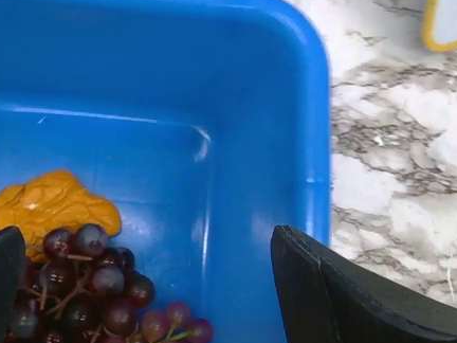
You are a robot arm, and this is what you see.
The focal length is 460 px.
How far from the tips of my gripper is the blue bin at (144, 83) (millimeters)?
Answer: My estimate: 177 mm.
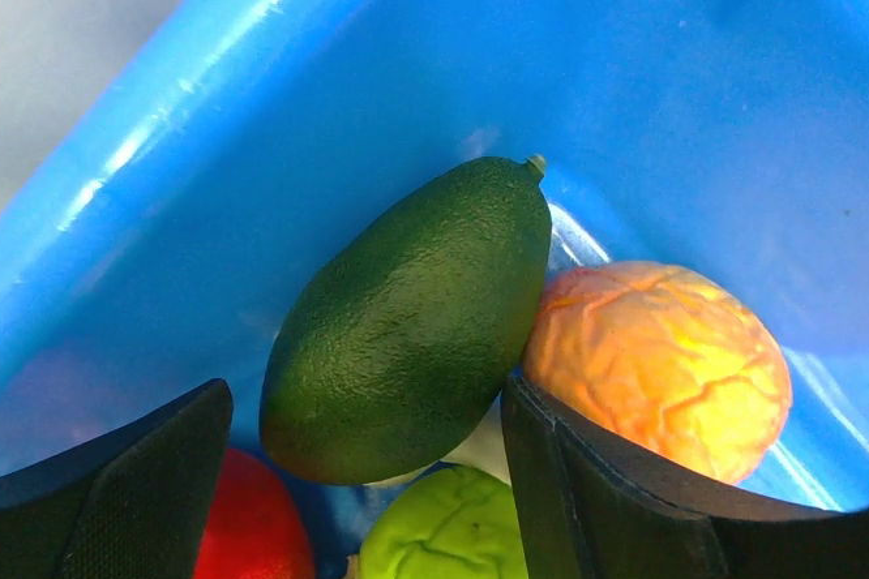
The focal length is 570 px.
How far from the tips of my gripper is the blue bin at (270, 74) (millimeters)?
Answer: My estimate: 90 mm.
